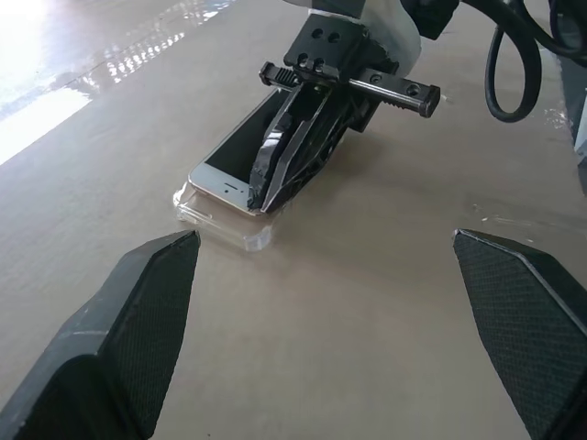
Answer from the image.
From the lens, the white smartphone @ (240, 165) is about 212 mm away.
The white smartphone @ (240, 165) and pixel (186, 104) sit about 103 mm from each other.
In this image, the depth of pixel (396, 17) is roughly 184 mm.
